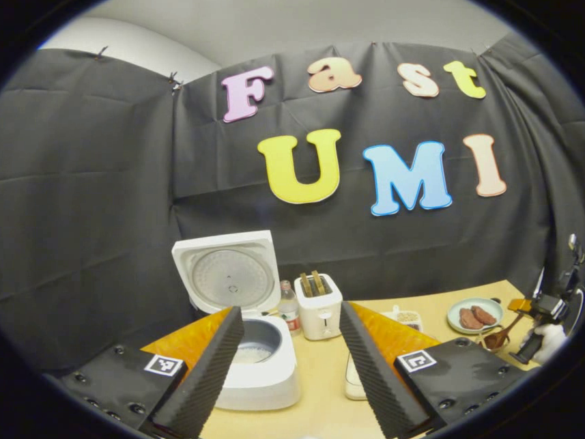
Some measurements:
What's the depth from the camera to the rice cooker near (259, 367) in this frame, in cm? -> 33.7 centimeters, roughly.
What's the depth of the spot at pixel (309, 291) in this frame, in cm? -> 67.0 centimeters, roughly.
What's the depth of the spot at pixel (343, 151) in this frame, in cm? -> 86.7 centimeters, roughly.
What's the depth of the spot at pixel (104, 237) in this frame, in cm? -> 67.3 centimeters, roughly.
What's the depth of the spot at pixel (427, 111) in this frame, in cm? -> 73.6 centimeters, roughly.
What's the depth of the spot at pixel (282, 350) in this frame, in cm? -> 39.3 centimeters, roughly.
